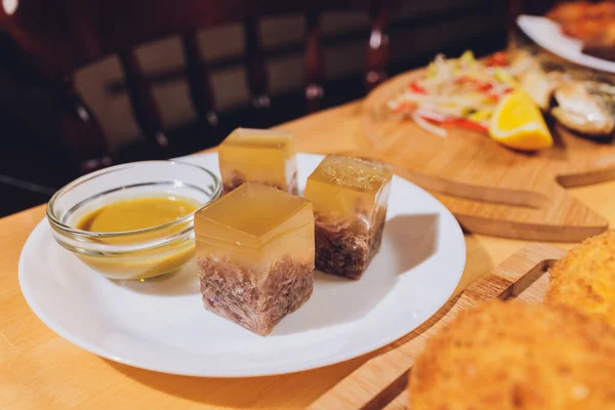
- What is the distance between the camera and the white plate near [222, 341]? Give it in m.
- Roughly 0.379 m
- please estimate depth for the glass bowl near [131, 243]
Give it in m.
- Roughly 0.407 m
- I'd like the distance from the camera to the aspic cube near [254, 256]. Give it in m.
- Roughly 0.367 m
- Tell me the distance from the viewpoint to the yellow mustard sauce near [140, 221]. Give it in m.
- Roughly 0.439 m
